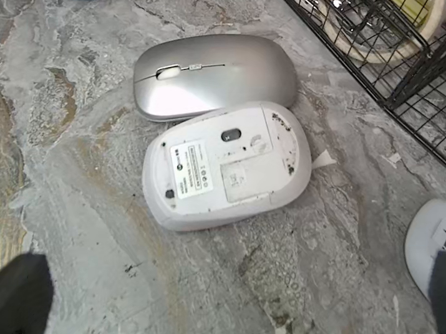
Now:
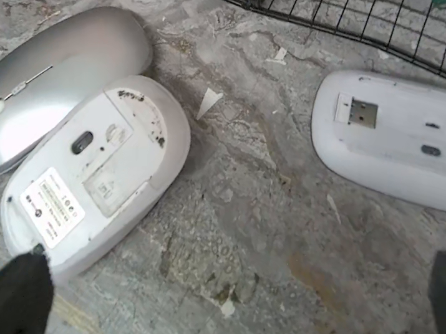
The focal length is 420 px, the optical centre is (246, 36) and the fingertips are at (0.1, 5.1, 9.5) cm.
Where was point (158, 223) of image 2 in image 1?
[250, 231]
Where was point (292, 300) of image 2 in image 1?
out of view
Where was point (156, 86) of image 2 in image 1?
[298, 126]
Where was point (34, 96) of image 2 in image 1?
[203, 79]
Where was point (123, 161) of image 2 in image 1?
[257, 167]
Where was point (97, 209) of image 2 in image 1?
[223, 191]
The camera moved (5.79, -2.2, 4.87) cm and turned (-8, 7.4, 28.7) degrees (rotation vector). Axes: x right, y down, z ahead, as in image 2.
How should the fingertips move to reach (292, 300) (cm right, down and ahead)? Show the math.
Match in image 1: out of view, so can't triangulate
Depth by eye ≈ 19.2 cm
Right of the camera ≈ 2.2 cm
Down from the camera ≈ 11.3 cm
From the fingertips = (right, down, depth) − fingertips = (2.2, 11.3, 19.2) − (0.1, 5.1, 9.5) = (2.1, 6.2, 9.7) cm
Between the fingers? no
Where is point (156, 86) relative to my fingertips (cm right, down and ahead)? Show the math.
Match in image 1: (298, 126)
Lens distortion: small
Without the rotation = (298, 126) rotated by (8, -7.4, -28.7) degrees = (267, 46)
Shift in x = 267 − 156 = 111 px
Pixels from centre = 267 − 246 = 21 px
Depth = (focal length × move right − pixels from centre × move ahead) / shift = (420 × 5.79 − 21 × 4.87) / 111 = (2431.8 − 102.27) / 111 = 2329.53 / 111 = 21.0 cm
Right of the camera ≈ -4.5 cm
Down from the camera ≈ 2.3 cm
From the fingertips = (right, down, depth) − fingertips = (-4.5, 2.3, 21.0) − (0.1, 5.1, 9.5) = (-4.6, -2.8, 11.5) cm
Between the fingers? no
